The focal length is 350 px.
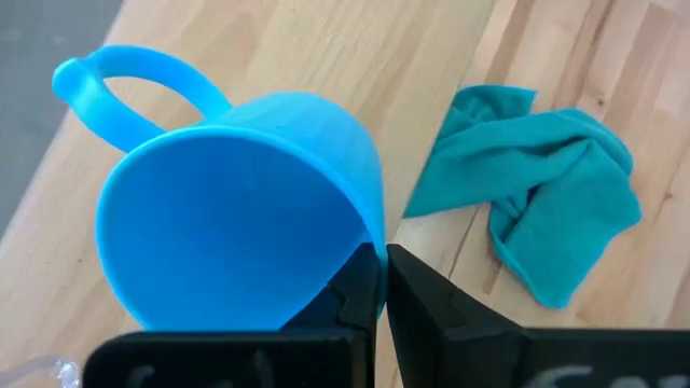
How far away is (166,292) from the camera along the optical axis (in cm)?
11.4

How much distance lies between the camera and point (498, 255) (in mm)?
351

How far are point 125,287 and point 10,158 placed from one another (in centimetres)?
141.3

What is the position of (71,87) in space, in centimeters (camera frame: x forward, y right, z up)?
(10.1, -8.1, 3.2)

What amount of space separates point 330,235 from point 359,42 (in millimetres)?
132

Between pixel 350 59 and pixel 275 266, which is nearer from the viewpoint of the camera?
pixel 275 266

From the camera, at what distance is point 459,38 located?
0.702 feet

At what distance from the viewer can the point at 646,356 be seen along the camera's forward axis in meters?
0.035

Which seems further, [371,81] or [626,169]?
[626,169]

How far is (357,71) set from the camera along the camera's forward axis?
0.712 feet

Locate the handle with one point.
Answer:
(130, 80)

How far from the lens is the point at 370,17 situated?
0.724 ft

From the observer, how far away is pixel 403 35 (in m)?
0.216

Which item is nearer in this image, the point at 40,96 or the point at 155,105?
the point at 155,105

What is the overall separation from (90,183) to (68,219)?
1.00 inches

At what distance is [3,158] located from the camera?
1.092 meters

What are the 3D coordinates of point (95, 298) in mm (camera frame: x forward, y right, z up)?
(214, -157, -62)

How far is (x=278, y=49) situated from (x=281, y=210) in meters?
0.127
